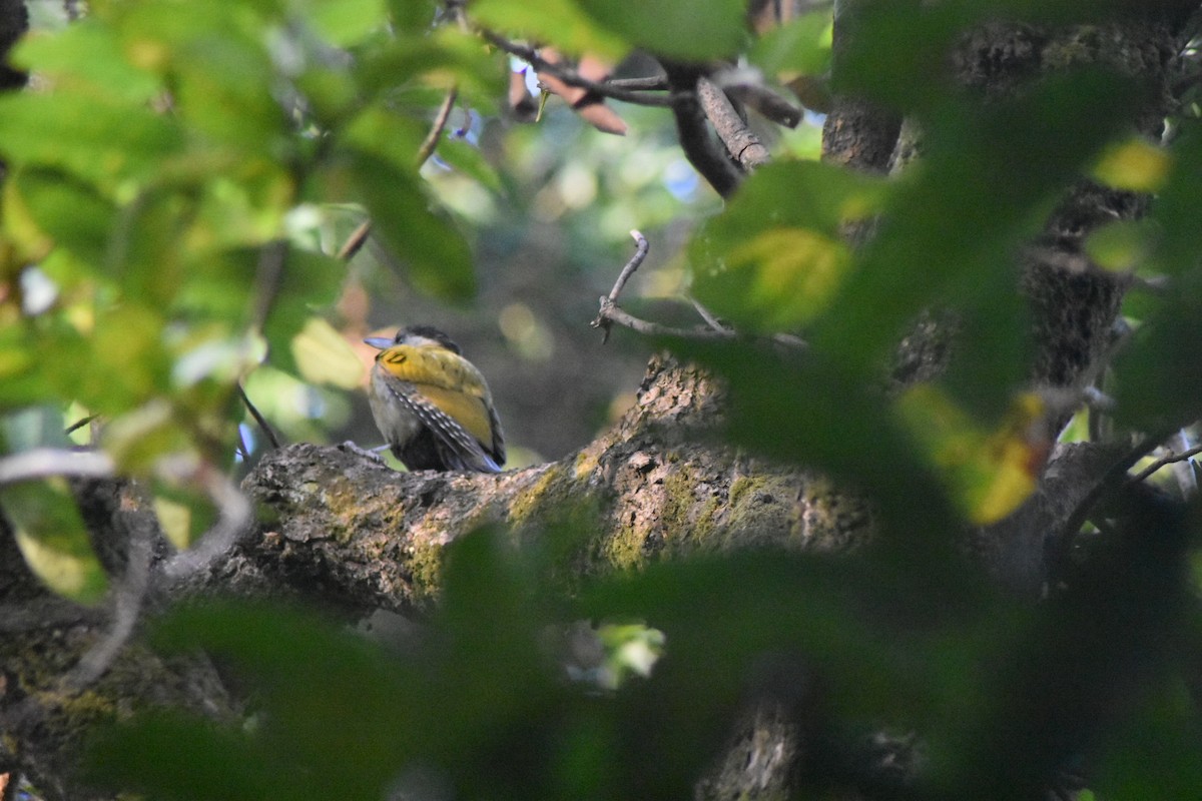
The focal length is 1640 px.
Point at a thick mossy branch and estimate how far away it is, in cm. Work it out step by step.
Position in the image: (589, 488)
Edge pixels: (209, 579), (858, 507)
Size in pixels = sqrt((858 - 209)^2 + (579 - 507)^2) = 653 px
Physical size ≈ 57.3 cm
Depth = focal length * physical size / size in pixels = 1640 * 57.3 / 653 = 143.9 cm
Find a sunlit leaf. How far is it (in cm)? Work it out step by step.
Position in the image: (780, 244)
Edge pixels: (713, 308), (854, 174)
Size in pixels = sqrt((854 - 713)^2 + (308 - 174)^2) = 195 px
Physical size ≈ 8.1 cm
Depth = focal length * physical size / size in pixels = 1640 * 8.1 / 195 = 68.1 cm
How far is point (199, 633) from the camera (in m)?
0.601
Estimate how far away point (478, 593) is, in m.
0.606
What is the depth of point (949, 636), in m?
0.590
